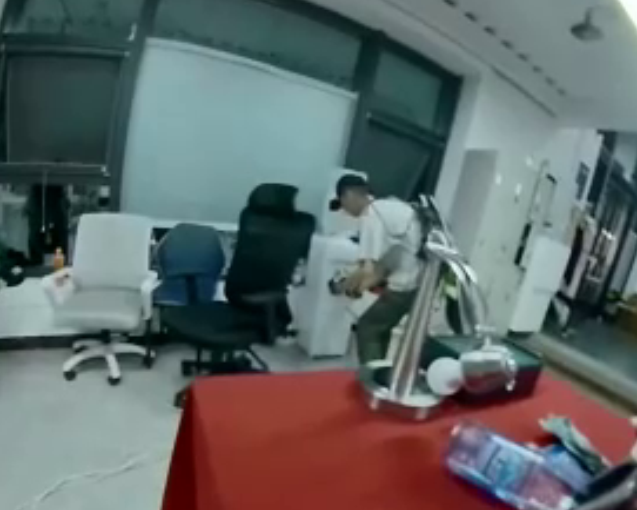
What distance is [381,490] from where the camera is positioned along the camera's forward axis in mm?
308

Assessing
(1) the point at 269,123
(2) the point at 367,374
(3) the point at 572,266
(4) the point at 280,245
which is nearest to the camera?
(2) the point at 367,374

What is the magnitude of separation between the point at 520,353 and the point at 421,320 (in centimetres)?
31.1

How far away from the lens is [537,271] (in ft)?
10.351

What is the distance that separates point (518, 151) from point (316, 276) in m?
2.552

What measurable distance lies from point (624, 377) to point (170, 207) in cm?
411.3

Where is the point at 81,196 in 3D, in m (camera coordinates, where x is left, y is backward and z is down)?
(1.577, -2.315, -0.463)

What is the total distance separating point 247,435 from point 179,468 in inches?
8.74

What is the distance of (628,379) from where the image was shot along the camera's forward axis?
2391 millimetres

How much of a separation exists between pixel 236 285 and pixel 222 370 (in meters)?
0.469

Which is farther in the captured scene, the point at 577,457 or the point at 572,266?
the point at 572,266

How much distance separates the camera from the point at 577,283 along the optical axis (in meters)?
3.736

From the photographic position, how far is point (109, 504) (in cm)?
97.6

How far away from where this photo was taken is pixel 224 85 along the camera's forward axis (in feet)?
8.528

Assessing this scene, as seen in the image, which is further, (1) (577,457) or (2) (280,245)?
(2) (280,245)

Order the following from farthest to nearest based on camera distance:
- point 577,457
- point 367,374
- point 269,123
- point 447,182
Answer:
point 447,182 → point 269,123 → point 367,374 → point 577,457

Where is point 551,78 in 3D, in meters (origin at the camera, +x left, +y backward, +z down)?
(-2.226, -3.188, -1.961)

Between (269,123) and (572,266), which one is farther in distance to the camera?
(572,266)

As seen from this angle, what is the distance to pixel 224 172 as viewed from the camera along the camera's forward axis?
269.6cm

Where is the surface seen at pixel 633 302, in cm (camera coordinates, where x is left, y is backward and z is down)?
(-567.8, -496.6, 47.8)

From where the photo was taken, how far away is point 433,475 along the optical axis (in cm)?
33.4

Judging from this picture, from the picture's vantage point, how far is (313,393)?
501 mm

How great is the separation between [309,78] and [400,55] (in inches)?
35.83
